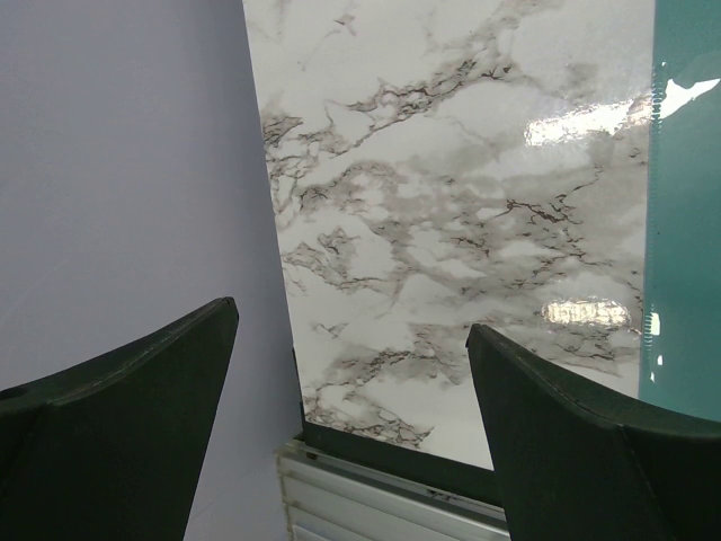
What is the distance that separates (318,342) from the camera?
33.3cm

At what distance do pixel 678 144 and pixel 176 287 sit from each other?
0.30 m

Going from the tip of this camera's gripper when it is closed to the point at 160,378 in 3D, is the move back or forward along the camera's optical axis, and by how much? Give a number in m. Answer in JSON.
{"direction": "back", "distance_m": 0.048}

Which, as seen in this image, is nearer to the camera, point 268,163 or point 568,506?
point 568,506

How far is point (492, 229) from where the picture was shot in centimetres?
23.6

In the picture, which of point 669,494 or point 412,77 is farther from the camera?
point 412,77

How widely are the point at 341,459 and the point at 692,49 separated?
332 mm

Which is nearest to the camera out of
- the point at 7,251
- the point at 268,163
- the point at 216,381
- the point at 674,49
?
the point at 216,381

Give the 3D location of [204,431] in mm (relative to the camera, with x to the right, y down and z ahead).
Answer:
(-46, 45, 127)

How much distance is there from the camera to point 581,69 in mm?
197

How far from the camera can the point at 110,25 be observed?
271 mm

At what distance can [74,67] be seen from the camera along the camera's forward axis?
0.26 m

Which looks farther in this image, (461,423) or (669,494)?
(461,423)

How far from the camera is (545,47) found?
20.3 cm

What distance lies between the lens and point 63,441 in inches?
2.70

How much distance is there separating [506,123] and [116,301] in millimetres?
253

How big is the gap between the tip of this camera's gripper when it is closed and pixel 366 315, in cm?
15.1

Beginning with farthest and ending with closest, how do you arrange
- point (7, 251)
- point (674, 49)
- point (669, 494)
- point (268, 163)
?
point (268, 163)
point (7, 251)
point (674, 49)
point (669, 494)

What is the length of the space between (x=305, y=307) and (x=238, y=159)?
0.419ft

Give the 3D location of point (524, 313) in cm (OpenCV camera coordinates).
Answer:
(8.6, 2.0, 23.5)

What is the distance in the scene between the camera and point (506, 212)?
230 millimetres

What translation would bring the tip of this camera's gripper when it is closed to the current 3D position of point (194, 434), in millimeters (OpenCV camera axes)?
(-40, 25, -29)

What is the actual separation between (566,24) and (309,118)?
0.16 metres

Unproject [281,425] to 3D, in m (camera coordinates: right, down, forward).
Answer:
(-0.073, 0.133, 0.391)

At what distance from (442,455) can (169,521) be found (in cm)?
21.5

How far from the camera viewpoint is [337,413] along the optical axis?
1.102 ft

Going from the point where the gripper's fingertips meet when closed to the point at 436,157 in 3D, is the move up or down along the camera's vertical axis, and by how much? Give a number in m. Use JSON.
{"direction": "up", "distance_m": 0.085}
